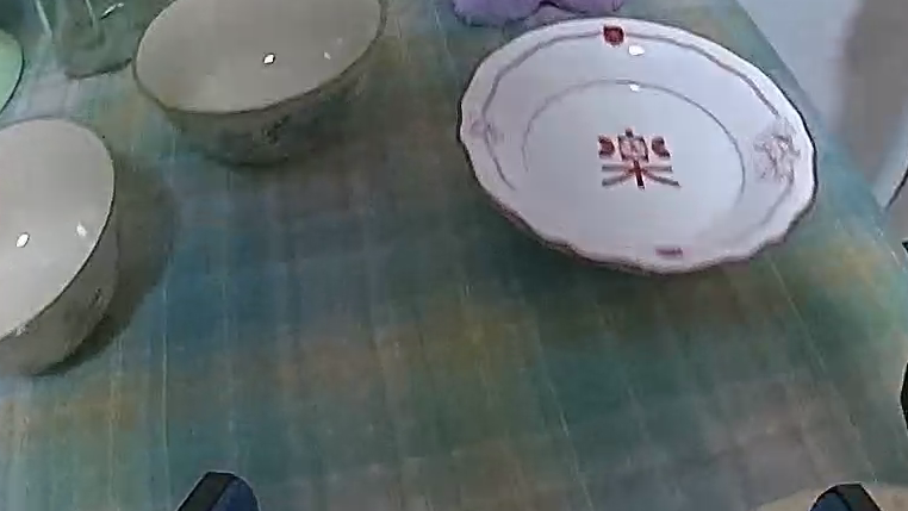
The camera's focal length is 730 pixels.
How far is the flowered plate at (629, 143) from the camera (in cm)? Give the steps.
Physical span ≈ 17.3 cm
Edges: (461, 115), (814, 174)
Span in the image = √((814 − 461)² + (174 − 115)²) = 358 px
Distance = focal length × physical span / span in the image = 730 × 17.3 / 358 = 35.3 cm
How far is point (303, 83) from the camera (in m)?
0.368
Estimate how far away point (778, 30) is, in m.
0.705
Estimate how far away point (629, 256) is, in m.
0.298
